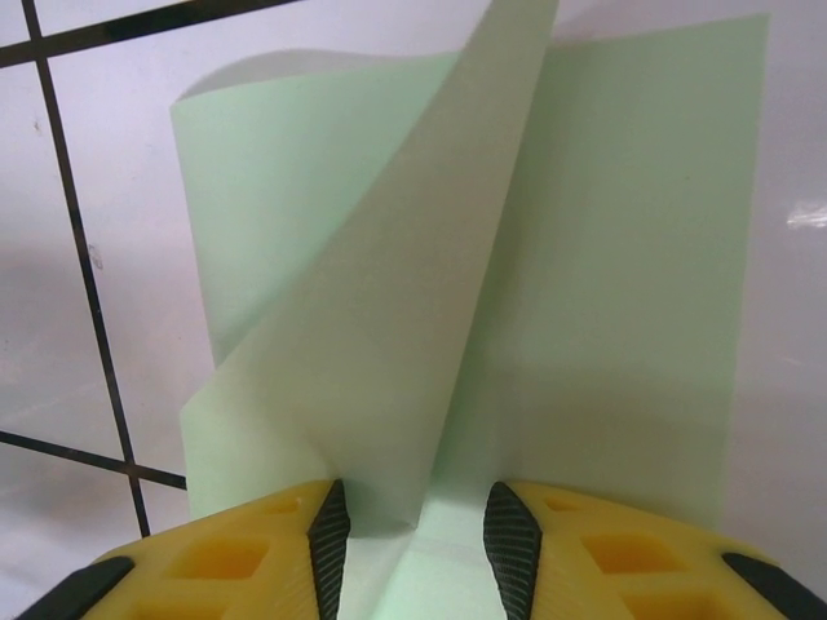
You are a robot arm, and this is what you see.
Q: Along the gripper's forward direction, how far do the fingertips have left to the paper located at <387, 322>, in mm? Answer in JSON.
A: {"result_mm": 10}
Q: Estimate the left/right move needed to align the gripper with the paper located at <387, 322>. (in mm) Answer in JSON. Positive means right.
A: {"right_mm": -7}
